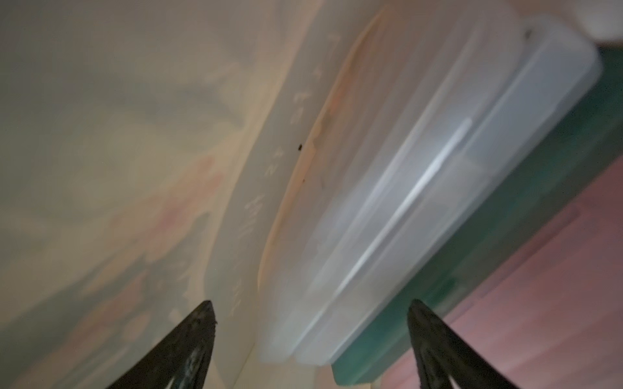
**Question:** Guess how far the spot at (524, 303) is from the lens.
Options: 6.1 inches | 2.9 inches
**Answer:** 6.1 inches

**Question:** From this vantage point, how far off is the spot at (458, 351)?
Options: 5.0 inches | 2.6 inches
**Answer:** 2.6 inches

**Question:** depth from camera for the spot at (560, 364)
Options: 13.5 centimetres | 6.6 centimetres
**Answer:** 13.5 centimetres

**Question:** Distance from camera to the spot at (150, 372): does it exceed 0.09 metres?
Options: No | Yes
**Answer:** No

